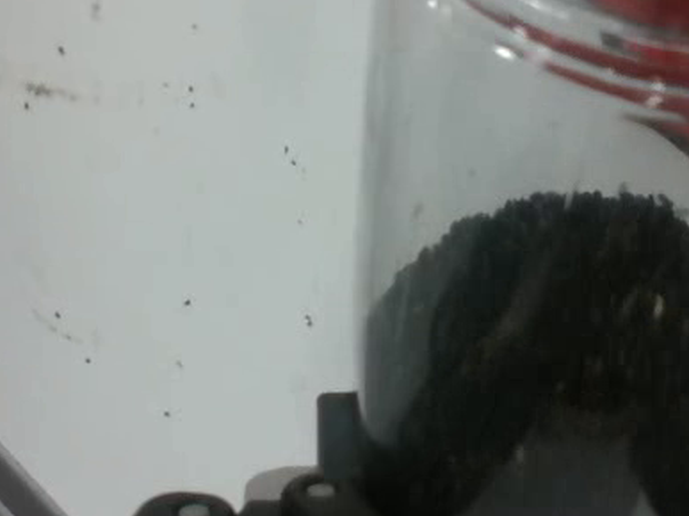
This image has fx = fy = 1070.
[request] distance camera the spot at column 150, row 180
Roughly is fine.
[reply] 44 centimetres
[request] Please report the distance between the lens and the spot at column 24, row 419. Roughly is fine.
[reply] 57 centimetres
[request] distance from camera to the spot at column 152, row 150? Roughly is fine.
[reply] 43 centimetres
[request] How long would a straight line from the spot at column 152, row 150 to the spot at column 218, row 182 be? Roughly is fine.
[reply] 4 centimetres
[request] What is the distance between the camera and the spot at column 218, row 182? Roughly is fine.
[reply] 41 centimetres
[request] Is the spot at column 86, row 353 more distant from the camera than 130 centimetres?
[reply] no
